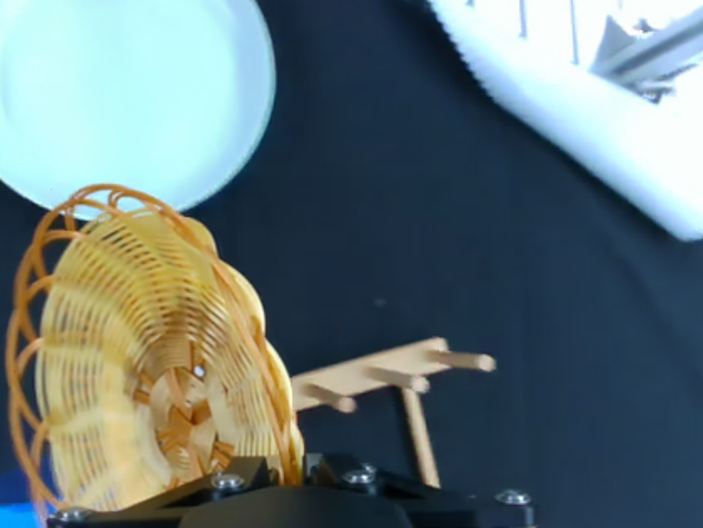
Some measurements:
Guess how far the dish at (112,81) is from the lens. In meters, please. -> 0.489m.
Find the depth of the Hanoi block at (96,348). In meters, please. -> Not in this picture.
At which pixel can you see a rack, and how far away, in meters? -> (391,381), 0.470m
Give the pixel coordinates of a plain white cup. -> Not in frame.
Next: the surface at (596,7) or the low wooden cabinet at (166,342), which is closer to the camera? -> No low wooden cabinet in this image.
